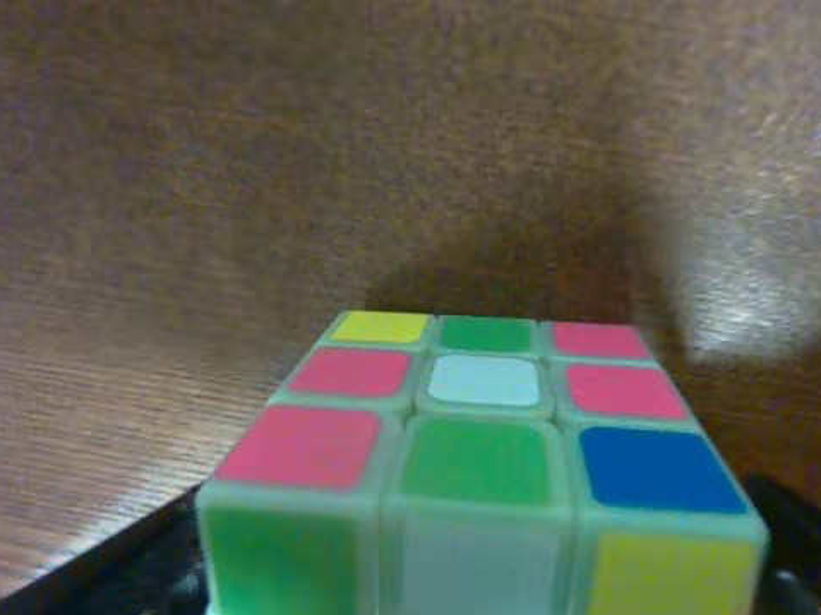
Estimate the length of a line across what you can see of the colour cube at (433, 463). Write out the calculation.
Physical size ~ 5.6 cm
Edge pixels: (223, 463), (724, 463)
Size in pixels = 724 - 223 = 501 px
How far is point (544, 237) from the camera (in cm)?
10.3
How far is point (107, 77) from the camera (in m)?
0.102
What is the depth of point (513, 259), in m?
0.104
